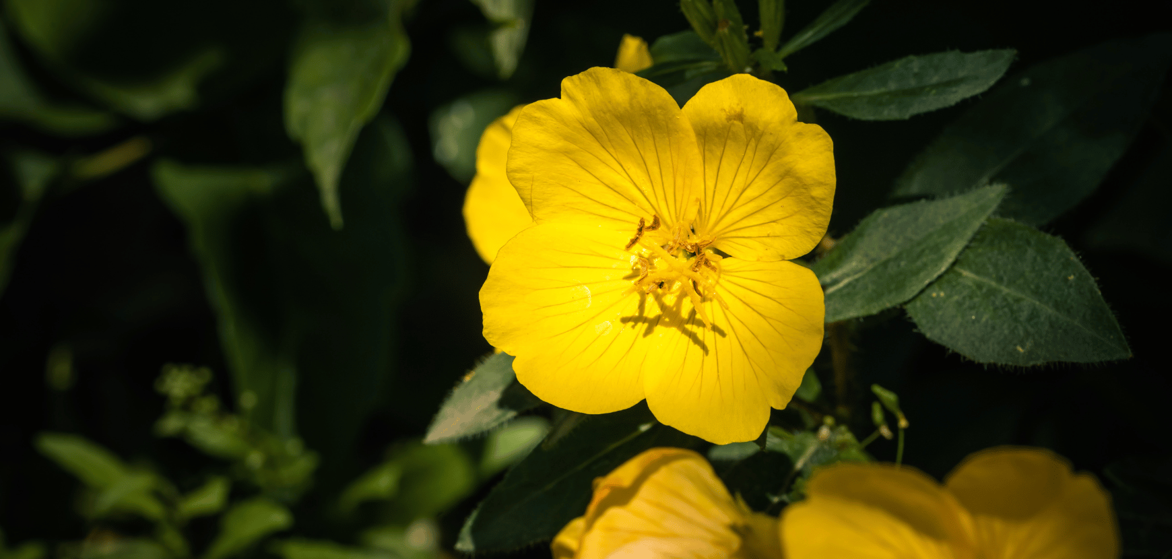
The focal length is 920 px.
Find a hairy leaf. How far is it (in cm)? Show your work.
Position in the image: (1018, 304)
Edge pixels: (923, 289), (1118, 324)
Apparent span = √((1118 − 923)² + (324 − 289)²) = 198 px
Actual span ≈ 2.8 cm
Distance from the camera = focal length × actual span ÷ apparent span = 920 × 2.8 ÷ 198 = 13.0 cm
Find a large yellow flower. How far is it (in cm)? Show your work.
Position in the image: (663, 251)
Edge pixels: (657, 416), (671, 96)
Apparent span = √((671 − 657)² + (416 − 96)²) = 320 px
Actual span ≈ 4.4 cm
Distance from the camera = focal length × actual span ÷ apparent span = 920 × 4.4 ÷ 320 = 12.7 cm
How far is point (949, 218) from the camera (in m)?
0.129
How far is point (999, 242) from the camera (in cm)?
13.2
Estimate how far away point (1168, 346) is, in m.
0.178
